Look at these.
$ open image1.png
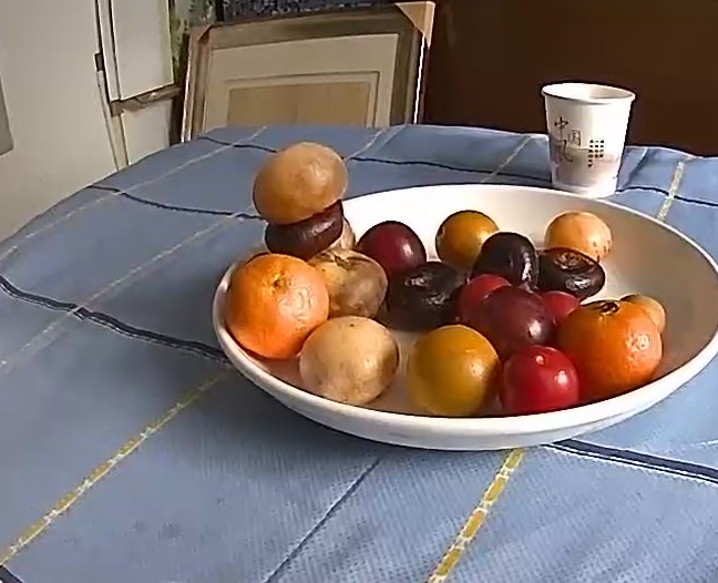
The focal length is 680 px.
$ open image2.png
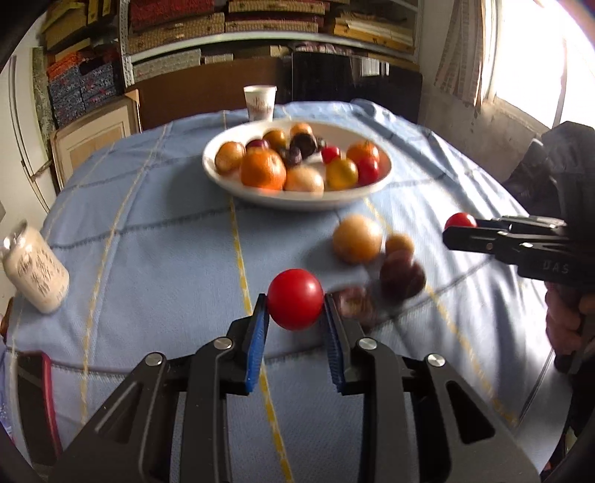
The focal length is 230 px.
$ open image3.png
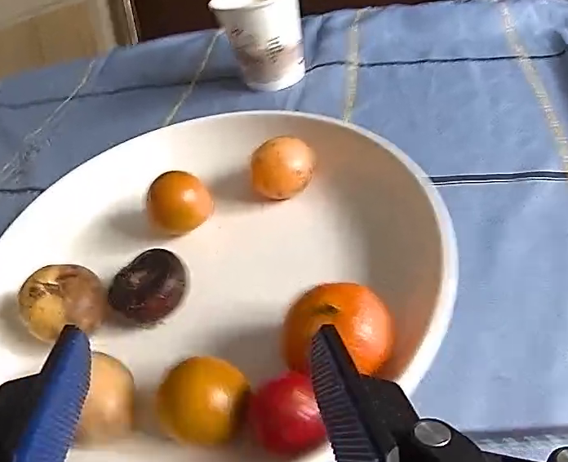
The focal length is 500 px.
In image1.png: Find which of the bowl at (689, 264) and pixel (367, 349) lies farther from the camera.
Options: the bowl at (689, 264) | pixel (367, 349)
the bowl at (689, 264)
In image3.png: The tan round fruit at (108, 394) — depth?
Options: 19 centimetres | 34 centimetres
19 centimetres
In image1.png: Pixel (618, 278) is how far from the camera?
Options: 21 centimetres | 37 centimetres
37 centimetres
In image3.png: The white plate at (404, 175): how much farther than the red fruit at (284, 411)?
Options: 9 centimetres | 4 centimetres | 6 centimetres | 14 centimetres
9 centimetres
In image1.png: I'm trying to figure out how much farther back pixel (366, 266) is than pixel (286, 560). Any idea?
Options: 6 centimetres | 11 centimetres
11 centimetres
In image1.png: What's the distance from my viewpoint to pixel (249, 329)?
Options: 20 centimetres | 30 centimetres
30 centimetres
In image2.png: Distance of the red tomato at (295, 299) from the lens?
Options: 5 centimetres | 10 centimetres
10 centimetres
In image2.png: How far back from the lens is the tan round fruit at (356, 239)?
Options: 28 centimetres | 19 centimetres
19 centimetres
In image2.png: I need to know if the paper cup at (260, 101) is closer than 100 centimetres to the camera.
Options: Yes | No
Yes
